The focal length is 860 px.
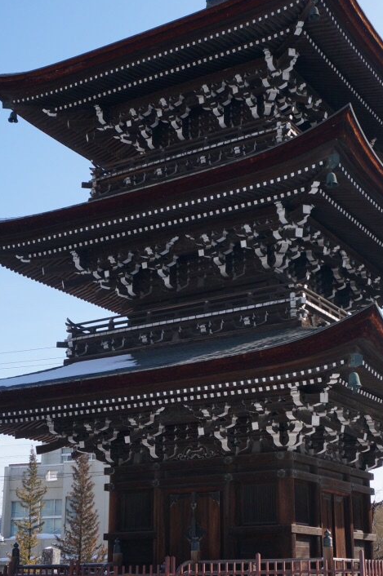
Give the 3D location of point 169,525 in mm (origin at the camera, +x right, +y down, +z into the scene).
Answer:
(-502, 5447, 19793)

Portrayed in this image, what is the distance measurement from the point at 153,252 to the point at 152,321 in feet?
5.64

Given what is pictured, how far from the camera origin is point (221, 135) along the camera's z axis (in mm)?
21691

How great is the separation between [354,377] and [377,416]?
497cm

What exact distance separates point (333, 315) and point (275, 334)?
8.80ft

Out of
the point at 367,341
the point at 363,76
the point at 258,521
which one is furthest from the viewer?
the point at 363,76

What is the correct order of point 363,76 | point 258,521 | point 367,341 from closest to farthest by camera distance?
point 367,341 < point 258,521 < point 363,76

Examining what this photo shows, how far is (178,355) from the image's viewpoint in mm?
18972

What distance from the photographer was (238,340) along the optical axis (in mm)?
18854

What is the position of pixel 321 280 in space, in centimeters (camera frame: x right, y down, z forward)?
(338, -20, 2231)

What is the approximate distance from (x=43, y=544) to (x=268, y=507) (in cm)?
5928

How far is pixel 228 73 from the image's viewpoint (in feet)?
71.1

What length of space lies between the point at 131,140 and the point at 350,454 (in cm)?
1029

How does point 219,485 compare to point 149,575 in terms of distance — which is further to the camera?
point 219,485

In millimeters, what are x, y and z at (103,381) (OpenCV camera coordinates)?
(-1858, 1970, 18238)

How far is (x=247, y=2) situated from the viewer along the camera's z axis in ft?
64.1

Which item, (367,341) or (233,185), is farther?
(233,185)

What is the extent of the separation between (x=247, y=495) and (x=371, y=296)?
7.87 m

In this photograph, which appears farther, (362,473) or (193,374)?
(362,473)

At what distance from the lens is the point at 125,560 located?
20475 mm

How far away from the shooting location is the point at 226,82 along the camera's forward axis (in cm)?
2172

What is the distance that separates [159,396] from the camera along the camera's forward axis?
1799 cm

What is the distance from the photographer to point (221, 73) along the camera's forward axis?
21.8 meters
